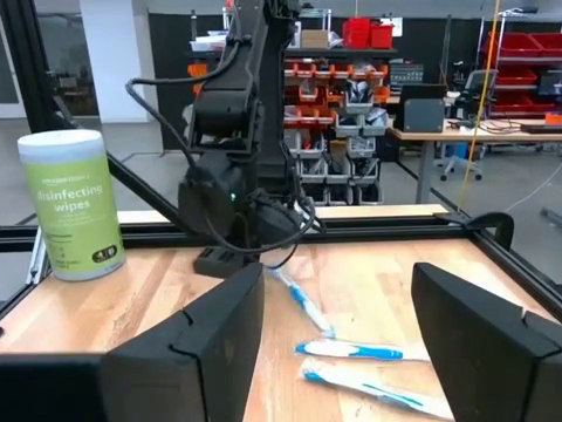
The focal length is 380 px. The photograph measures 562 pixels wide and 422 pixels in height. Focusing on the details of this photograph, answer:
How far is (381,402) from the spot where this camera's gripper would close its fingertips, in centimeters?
31.3

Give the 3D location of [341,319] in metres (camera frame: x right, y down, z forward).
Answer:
(0.078, 0.139, 0.480)

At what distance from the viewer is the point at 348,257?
24.78 inches

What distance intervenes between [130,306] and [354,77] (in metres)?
1.899

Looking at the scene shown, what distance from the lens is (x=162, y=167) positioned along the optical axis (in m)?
3.955

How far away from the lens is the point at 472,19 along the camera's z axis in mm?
4413

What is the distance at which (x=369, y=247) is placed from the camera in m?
0.658

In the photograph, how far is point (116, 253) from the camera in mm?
607

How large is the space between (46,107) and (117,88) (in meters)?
5.106

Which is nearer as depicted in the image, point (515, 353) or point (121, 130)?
point (515, 353)

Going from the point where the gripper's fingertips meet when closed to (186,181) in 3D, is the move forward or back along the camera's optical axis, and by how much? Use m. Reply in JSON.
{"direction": "forward", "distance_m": 0.292}

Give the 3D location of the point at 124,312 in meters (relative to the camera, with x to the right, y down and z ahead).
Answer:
(-0.205, 0.134, 0.506)

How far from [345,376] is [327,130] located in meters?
1.985

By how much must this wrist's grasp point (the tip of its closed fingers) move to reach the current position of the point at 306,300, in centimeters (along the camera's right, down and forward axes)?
(1.9, 10.4, 40.6)

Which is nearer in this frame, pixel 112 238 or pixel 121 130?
pixel 112 238

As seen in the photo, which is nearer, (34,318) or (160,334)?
(160,334)

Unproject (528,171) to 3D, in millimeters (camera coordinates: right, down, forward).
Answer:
(2655, -420, 3868)

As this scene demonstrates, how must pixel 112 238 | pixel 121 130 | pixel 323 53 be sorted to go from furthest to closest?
pixel 121 130 > pixel 323 53 > pixel 112 238

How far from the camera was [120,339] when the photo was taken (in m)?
0.457

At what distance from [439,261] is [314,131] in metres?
1.727

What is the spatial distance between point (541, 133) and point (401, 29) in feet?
9.412

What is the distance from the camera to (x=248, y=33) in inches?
18.42

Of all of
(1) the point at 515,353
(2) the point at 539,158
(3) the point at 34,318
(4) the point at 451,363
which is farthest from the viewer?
(2) the point at 539,158

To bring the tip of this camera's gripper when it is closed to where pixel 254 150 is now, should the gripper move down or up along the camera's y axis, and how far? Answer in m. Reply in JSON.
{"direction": "up", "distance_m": 0.088}

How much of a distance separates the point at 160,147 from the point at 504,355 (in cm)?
492.9

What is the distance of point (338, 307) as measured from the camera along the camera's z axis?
0.501 meters

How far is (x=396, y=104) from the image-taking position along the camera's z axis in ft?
7.554
